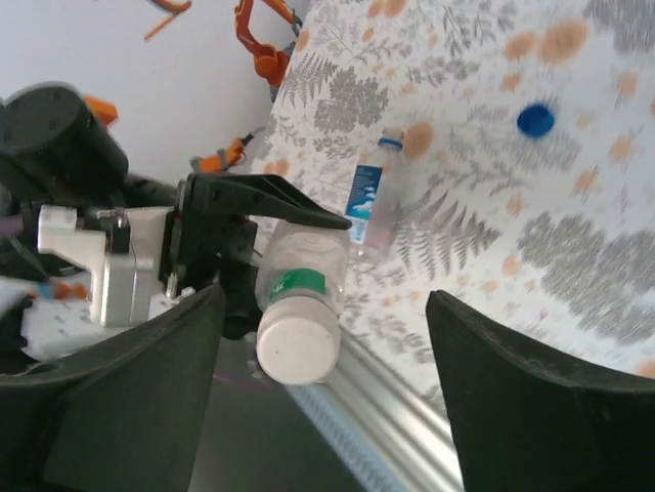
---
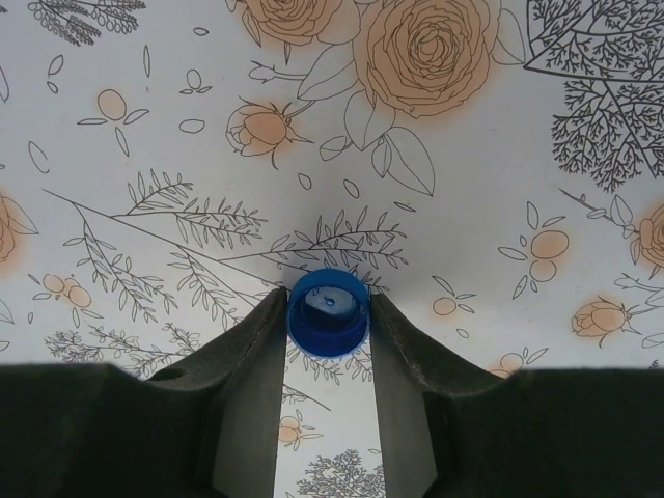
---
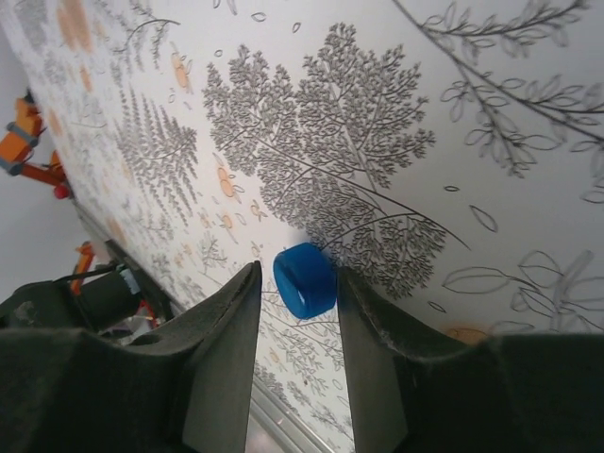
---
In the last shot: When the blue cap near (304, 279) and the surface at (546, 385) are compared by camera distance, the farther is the blue cap near (304, 279).
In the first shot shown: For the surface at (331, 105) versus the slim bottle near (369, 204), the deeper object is the surface at (331, 105).
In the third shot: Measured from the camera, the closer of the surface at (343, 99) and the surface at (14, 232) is the surface at (343, 99).
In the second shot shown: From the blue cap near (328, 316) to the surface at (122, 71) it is 10.1 cm.
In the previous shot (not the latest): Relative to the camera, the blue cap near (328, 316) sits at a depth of 14.0 cm.
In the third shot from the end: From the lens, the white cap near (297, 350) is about 18.9 cm away.
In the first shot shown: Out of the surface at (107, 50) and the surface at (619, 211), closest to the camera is the surface at (619, 211).
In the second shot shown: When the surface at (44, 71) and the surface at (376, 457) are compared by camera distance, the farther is the surface at (376, 457).
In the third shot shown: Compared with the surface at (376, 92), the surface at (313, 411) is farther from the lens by 12.5 cm.
